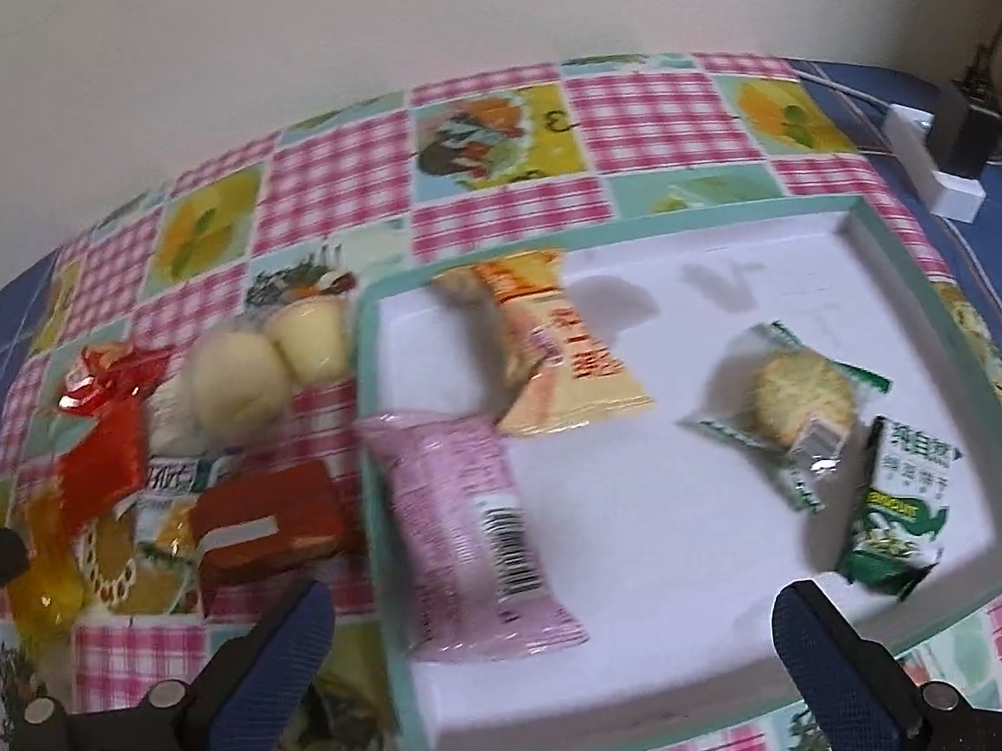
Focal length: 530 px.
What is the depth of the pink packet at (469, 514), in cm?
20.2
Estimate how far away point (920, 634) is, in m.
0.167
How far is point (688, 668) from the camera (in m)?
0.188
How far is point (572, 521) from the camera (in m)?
0.220
